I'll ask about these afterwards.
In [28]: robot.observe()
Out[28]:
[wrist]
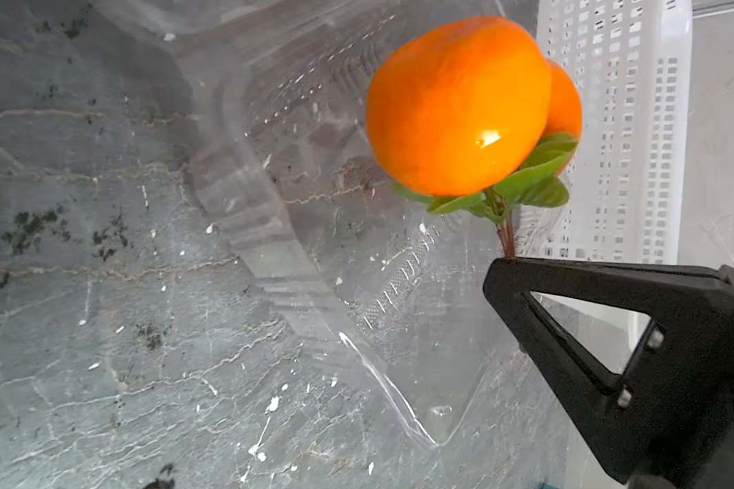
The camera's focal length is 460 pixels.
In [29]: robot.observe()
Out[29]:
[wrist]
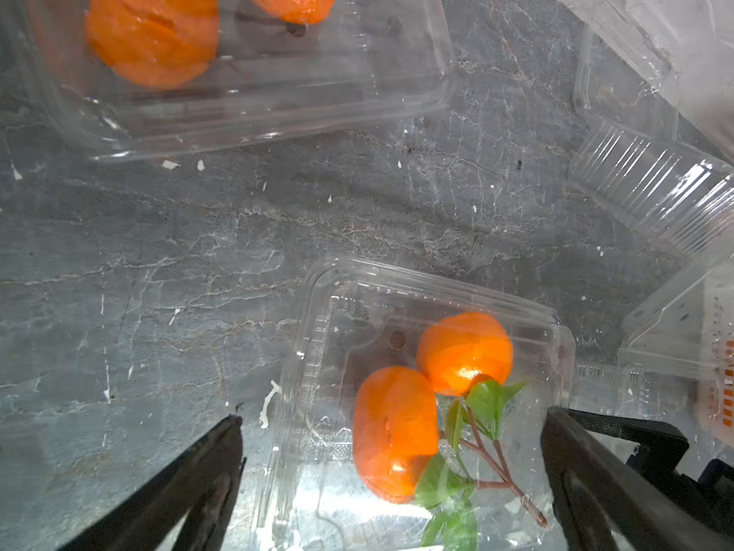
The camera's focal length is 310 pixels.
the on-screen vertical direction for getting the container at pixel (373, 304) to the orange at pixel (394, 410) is down
